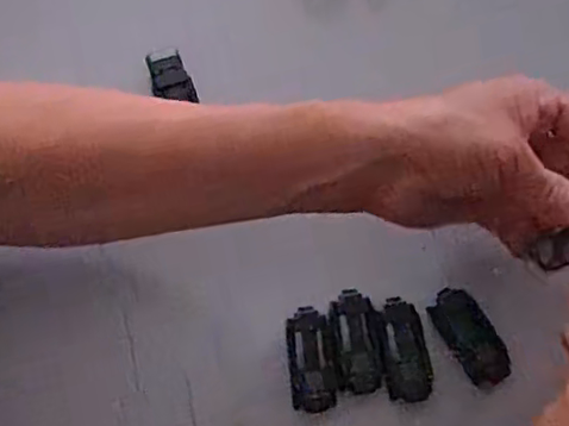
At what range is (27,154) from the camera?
29.8 centimetres

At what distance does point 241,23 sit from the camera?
0.424 m

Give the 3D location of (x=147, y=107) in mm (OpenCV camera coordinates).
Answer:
(-60, -46, 311)

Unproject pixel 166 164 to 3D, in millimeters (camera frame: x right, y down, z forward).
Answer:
(-52, -21, 310)

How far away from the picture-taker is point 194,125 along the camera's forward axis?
0.310 m

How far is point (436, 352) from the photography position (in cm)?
36.7

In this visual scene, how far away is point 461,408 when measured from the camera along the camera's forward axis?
0.360 metres

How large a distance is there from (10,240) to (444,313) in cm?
21.7

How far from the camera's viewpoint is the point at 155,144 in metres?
0.308

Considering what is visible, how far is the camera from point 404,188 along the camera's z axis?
12.32 inches

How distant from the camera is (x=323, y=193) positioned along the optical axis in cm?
31.8

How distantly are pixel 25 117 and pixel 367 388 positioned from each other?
20.7cm

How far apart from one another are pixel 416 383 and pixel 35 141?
0.216m

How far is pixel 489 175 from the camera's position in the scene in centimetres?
30.4

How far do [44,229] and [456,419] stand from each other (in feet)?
0.719

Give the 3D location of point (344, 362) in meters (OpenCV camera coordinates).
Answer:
(0.030, 0.075, 0.361)

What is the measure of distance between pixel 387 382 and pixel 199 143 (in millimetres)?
154
